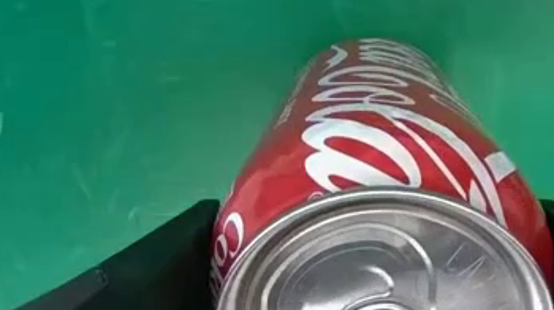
Is the red can at (382, 253) positioned less than 4 cm from the arm's fingertips? Format: JSON

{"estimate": true}

